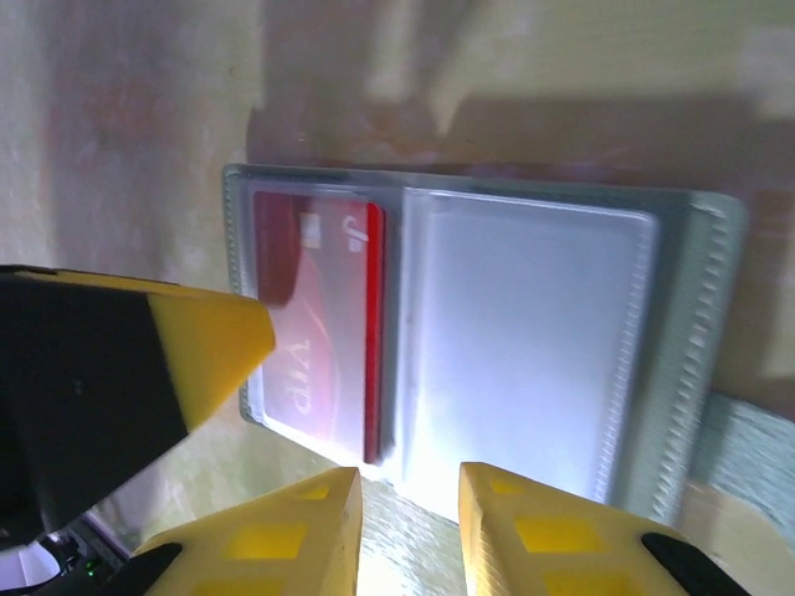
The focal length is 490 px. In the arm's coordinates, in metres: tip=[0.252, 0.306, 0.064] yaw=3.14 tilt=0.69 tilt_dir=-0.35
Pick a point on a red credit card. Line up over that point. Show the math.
Red credit card: pixel (318, 247)
Going straight down, the gripper lands at: (508, 409)
Offset right in the picture ≈ -0.062 m
Offset up in the picture ≈ 0.040 m
Picture right, in the arm's axes = (cos(yaw), sin(yaw)) = (cos(3.14), sin(3.14)) = (-1.000, 0.002)
Picture up, in the arm's axes = (-sin(yaw), cos(yaw)) = (-0.002, -1.000)
Move = offset right × picture right + offset up × picture up = -0.062 × (-1.000, 0.002) + 0.040 × (-0.002, -1.000) = (0.062, -0.040) m
Goal = tip + move = (0.252, 0.306) + (0.062, -0.040) = (0.314, 0.266) m
Distance to move = √(0.062² + (-0.040)²) = 0.074 m
Lined up before moving (within 0.02 m)? 0.074 ≥ 0.02, so no
